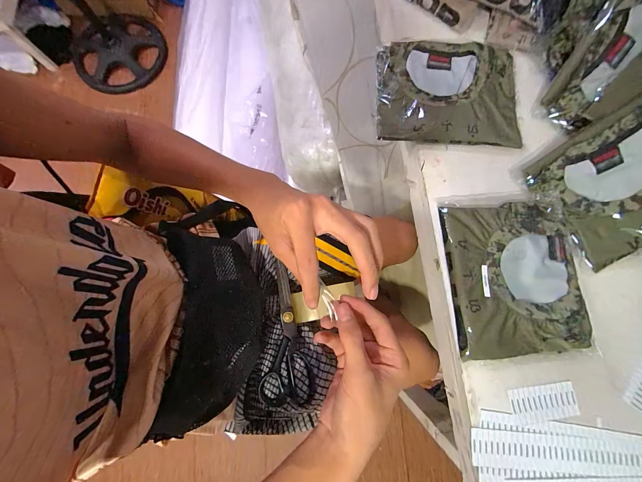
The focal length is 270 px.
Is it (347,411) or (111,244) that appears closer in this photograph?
(347,411)

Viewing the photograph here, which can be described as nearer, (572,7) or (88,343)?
(88,343)

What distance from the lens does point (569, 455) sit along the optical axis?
0.360m

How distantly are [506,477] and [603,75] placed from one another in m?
0.590

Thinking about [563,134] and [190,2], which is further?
[190,2]

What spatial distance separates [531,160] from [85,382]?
627 millimetres

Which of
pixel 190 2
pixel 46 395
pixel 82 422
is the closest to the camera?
pixel 46 395

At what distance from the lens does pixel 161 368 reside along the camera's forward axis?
30.1 cm

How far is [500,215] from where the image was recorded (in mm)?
404

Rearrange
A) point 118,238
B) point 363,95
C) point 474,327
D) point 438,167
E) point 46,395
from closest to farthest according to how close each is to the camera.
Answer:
point 46,395, point 118,238, point 474,327, point 438,167, point 363,95

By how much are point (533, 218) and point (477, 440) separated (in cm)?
32.2

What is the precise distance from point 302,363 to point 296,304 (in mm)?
91

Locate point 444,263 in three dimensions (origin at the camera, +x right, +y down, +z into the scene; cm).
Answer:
(18.5, 3.4, 40.6)

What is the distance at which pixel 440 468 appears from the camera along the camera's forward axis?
1108 millimetres

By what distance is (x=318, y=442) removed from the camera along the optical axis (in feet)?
0.770

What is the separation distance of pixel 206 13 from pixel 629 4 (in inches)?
65.99

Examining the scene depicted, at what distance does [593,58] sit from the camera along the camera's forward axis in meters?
0.402

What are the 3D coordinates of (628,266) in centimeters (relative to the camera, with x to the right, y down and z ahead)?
(46.5, 3.9, 40.8)

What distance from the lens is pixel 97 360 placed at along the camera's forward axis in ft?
0.838

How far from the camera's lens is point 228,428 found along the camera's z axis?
452 millimetres

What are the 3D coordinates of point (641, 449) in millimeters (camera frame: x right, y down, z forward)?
(430, 280, 363)

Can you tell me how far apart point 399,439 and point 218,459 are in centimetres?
78.2

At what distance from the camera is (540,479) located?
0.353m
